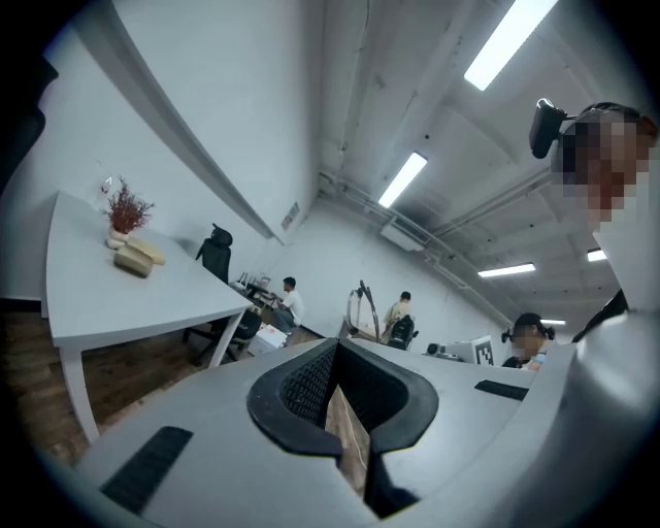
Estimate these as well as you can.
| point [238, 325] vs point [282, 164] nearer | Point [238, 325]. |
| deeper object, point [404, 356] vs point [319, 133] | Point [319, 133]. |
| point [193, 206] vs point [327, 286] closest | Point [193, 206]. |
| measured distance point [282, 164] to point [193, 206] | 119 cm. |
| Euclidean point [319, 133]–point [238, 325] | 276 cm. |
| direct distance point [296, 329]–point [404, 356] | 347 cm. |
